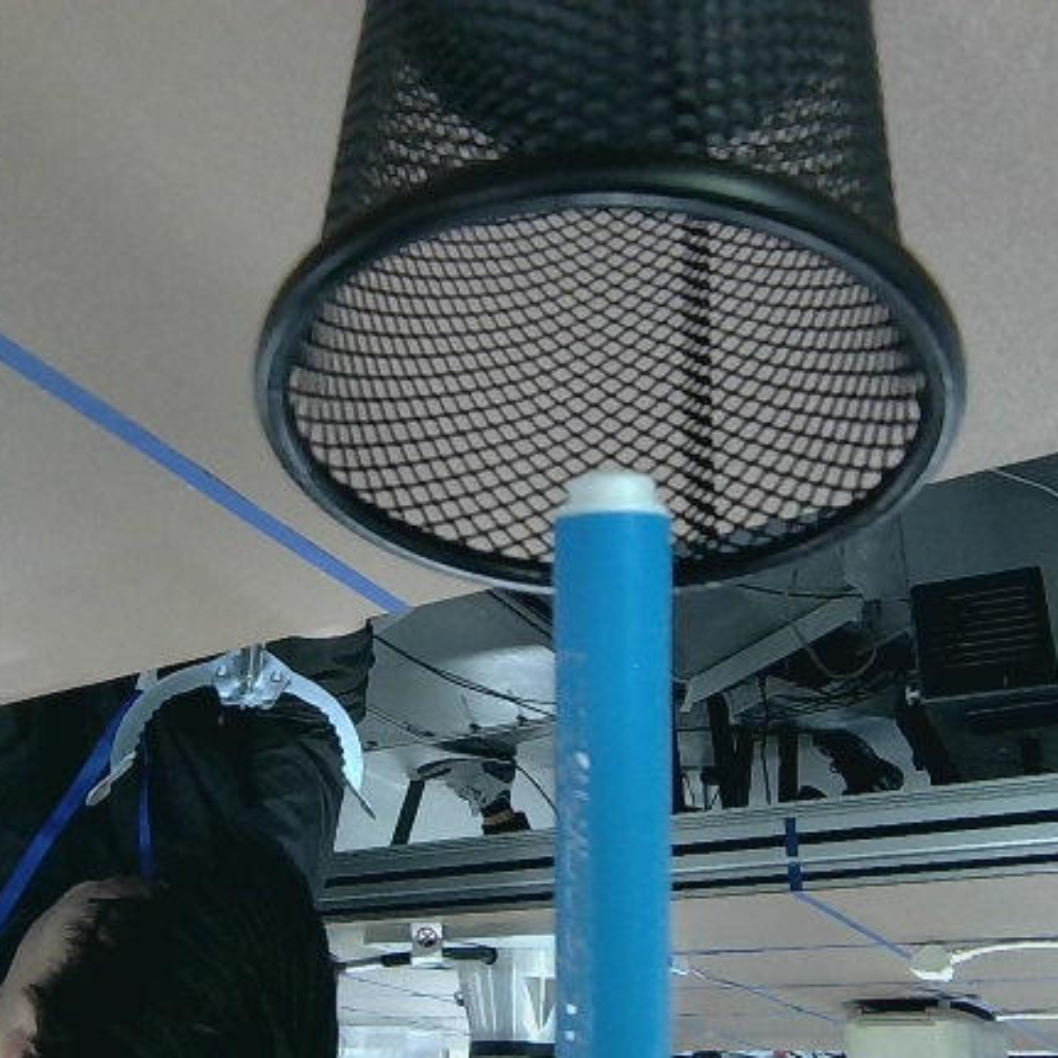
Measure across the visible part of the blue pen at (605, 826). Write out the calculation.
Real size ≈ 1.4 cm
Endpoints: (556, 826), (671, 826)
Apparent size = 671 - 556 = 115 px
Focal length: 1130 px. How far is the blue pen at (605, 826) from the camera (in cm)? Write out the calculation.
Distance = focal length * real size / apparent size = 1130 * 1.4 / 115 = 13.8 cm
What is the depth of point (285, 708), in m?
1.030
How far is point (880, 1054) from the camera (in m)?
1.421
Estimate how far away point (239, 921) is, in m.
0.776
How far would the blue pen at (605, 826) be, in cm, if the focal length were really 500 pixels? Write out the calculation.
Distance = focal length * real size / apparent size = 500 * 1.4 / 115 = 6.1 cm
